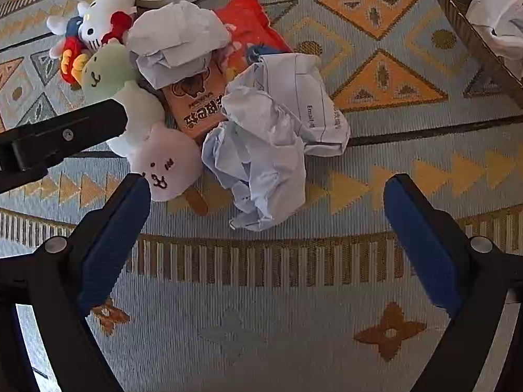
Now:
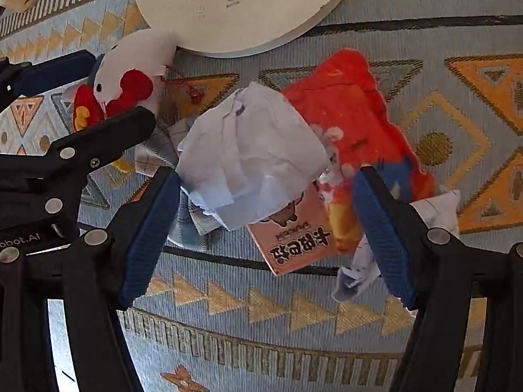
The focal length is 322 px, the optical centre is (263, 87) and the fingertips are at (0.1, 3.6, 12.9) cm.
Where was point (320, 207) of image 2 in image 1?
[221, 80]
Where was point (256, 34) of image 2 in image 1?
out of view
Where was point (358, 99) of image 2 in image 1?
[249, 15]
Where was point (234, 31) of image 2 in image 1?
out of view
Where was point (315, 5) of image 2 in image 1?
out of view
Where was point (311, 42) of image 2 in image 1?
out of view
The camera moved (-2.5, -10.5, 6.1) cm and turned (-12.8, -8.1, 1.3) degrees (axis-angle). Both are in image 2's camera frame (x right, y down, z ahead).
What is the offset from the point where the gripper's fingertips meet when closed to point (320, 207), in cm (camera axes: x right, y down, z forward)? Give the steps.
In image 1: (221, 80)
Lens distortion: small
With the camera's turn undone = (221, 80) rotated by (12.8, 8.1, -1.3) degrees = (265, 7)
Shift in y = 7 - 207 = -200 px
Pixels from centre = 7 - 87 = -80 px
Depth = (focal length * move down - pixels from centre * move ahead) / shift = (322 * (-10.5) - (-80) * 6.1) / (-200) = (-3381 - (-488)) / (-200) = -2893 / (-200) = 14.5 cm
Right of the camera ~ 2.7 cm
Down from the camera ~ 5.7 cm
Offset = (right, down, depth) - fingertips = (2.7, 5.7, 14.5) - (0.1, 3.6, 12.9) = (2.6, 2.1, 1.6) cm
Would closing now pinch that exact spot? no
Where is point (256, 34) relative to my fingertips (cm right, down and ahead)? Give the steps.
In image 1: out of view, so can't triangulate
Depth by eye ~ 16.4 cm
Right of the camera = (x - centre x) * depth / focal length = (256 - 263) * 16.4 / 322 = -0.4 cm
Down from the camera = (y - centre y) * depth / focal length = (34 - 87) * 16.4 / 322 = -2.7 cm
Offset = (right, down, depth) - fingertips = (-0.4, -2.7, 16.4) - (0.1, 3.6, 12.9) = (-0.5, -6.3, 3.5) cm
Would closing now pinch that exact spot? no
